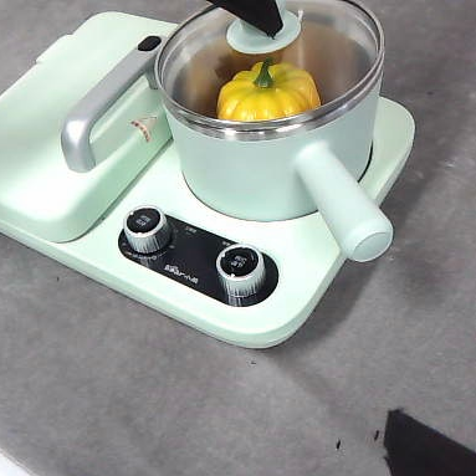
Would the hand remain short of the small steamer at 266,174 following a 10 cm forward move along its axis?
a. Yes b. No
a
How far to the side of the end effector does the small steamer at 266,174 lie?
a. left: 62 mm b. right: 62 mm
b
